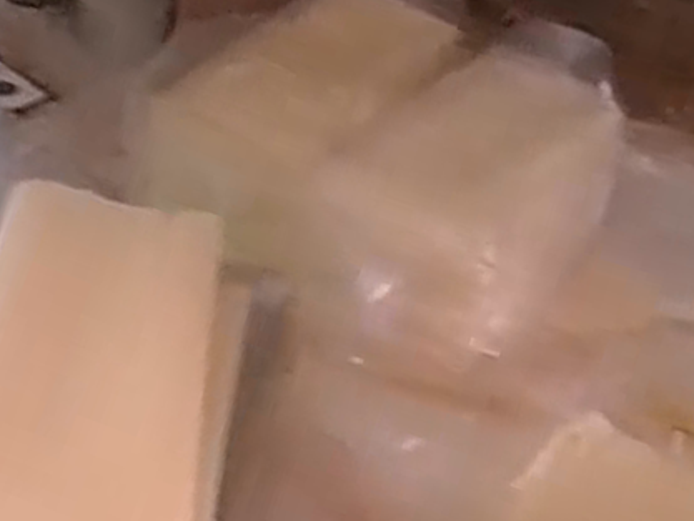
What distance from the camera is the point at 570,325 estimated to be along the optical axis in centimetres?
83.2

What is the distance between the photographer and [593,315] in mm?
841

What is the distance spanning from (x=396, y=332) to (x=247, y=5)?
0.372 meters

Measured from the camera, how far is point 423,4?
983mm

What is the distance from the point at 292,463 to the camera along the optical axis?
70.2 centimetres

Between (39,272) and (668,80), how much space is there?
81.8 cm

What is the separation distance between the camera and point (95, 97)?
941 millimetres

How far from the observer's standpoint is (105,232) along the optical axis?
615 mm

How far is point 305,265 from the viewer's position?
80.0 centimetres

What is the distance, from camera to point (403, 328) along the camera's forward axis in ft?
2.468

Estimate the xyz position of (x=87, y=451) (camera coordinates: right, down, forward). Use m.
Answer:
(-0.108, 0.080, 0.495)

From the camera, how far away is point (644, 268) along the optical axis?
0.885 metres

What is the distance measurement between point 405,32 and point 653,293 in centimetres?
27.2

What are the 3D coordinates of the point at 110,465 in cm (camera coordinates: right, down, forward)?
(-9.8, 8.5, 49.4)

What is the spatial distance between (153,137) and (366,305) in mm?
212

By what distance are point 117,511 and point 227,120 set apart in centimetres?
39.0

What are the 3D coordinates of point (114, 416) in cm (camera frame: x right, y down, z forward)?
(-9.9, 6.7, 50.8)
